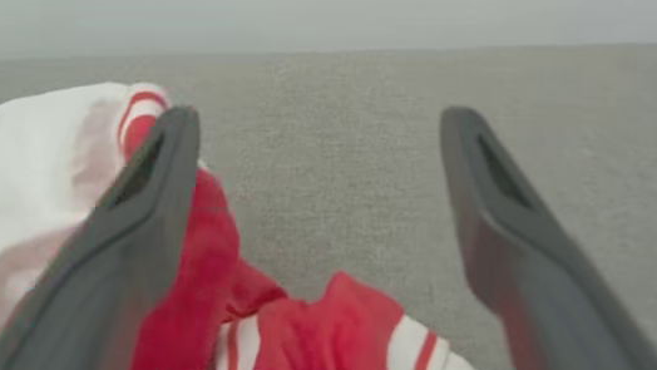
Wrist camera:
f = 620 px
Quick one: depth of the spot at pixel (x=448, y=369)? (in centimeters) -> 19.0 cm from the camera.
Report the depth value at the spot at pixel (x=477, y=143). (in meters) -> 0.096 m, roughly.
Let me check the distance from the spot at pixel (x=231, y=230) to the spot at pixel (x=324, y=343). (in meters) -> Best guess: 0.043 m.
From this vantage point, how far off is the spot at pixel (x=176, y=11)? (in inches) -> Roughly 23.5 in from the viewpoint.
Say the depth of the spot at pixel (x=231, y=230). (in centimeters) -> That's 19.0 cm.
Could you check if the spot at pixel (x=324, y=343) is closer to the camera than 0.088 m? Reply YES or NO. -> NO
